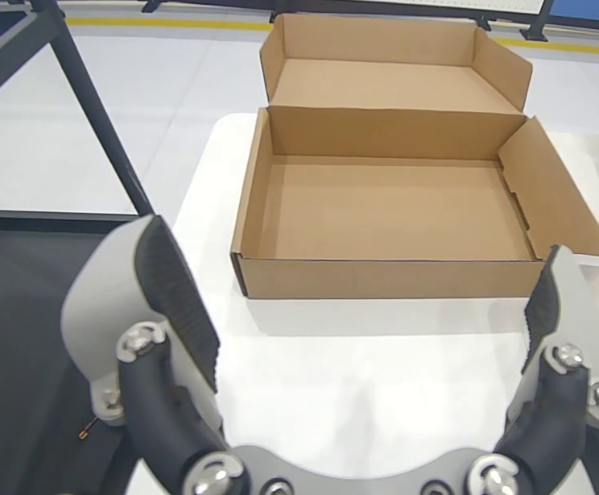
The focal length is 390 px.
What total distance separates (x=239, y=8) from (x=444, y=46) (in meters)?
1.700

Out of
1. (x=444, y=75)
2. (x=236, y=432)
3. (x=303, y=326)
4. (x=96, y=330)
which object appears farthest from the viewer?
(x=444, y=75)

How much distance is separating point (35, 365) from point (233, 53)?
1.681 m

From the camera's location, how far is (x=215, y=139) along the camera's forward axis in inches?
20.07

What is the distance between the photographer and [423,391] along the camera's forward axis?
30.4cm

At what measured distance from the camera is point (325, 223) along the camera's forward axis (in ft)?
1.347

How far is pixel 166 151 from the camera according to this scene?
4.609 feet

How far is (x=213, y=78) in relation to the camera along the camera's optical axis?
1.688 meters

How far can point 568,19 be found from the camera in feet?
5.496

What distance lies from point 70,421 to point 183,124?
123.7 cm

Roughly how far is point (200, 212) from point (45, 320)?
0.331 metres

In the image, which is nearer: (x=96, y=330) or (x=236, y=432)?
(x=96, y=330)

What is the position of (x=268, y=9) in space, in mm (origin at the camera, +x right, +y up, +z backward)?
(-154, 1152, -1819)

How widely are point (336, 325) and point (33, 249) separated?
59.1 cm

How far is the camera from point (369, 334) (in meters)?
0.335

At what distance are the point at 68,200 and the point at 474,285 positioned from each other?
1326 mm

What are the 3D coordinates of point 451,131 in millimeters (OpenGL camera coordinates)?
(185, 141, -448)

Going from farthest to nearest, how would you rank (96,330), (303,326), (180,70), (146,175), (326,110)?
(180,70) → (146,175) → (326,110) → (303,326) → (96,330)

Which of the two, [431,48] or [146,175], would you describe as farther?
[146,175]

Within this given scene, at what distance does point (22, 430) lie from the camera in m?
0.471

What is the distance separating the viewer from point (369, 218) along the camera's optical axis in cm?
41.4

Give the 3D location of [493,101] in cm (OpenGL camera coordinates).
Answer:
(25.0, 18.9, -46.6)

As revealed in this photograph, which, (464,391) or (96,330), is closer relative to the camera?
(96,330)
